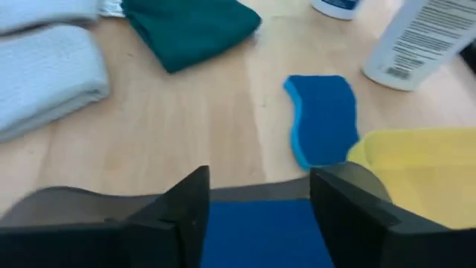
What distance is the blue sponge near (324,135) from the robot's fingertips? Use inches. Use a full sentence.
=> Distance from the claw tips to the blue sponge near (324,135) is estimated at 5 in.
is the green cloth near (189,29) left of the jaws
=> yep
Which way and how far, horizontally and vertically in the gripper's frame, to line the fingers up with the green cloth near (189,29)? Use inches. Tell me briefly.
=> Shift 3 in left and 3 in up.
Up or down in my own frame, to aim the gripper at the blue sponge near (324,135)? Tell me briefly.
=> The gripper should go down.
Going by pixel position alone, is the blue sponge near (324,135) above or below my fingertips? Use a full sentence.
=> The blue sponge near (324,135) appears above the fingertips in the photo.
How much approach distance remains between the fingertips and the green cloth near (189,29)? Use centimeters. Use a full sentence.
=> The remaining forward travel before the fingers are even with the green cloth near (189,29) is 20 cm.
